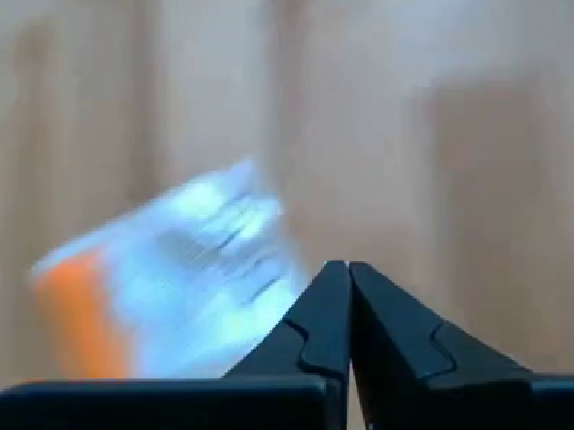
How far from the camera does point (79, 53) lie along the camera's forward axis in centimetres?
18.0

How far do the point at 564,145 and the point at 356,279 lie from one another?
0.088 meters

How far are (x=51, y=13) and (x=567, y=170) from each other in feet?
0.633

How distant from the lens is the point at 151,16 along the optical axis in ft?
0.568

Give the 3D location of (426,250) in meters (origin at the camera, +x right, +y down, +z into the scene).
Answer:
(0.043, 0.011, 0.143)

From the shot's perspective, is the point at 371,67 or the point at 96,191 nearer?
the point at 371,67

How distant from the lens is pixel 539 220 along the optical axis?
13.6 cm

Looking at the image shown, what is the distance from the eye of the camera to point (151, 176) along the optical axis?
0.549ft

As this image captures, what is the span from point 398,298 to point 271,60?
106 mm

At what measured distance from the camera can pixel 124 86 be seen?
0.173 metres

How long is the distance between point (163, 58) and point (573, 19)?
0.137 meters

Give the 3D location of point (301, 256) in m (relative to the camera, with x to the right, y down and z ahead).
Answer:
(0.005, 0.013, 0.152)

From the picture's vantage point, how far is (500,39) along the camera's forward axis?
0.467 feet

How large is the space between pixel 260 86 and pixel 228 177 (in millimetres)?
33

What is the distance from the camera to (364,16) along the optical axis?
0.505ft

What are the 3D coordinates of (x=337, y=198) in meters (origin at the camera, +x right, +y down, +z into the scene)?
(0.017, -0.005, 0.151)

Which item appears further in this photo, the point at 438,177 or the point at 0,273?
the point at 0,273

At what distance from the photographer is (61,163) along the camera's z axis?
177mm

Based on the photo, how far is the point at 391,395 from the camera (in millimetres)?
69

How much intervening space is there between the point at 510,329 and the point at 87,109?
162mm
